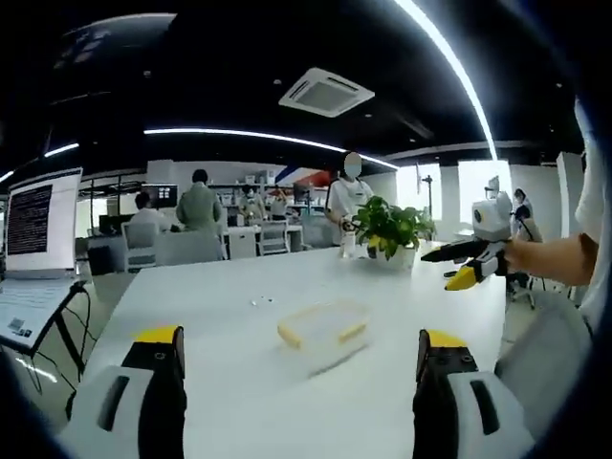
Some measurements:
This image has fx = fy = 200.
Input: Which one is more distant from the lens: the spot at pixel (x=352, y=403) or the spot at pixel (x=244, y=271)?
Output: spot at pixel (x=244, y=271)
Input: What depth would a depth sensor at the camera report for the spot at pixel (x=274, y=314) in m? Number only.
Output: 0.503
Input: Give me the range from the camera to the spot at pixel (x=434, y=211). (Unit: m) Number only.
Output: 5.307
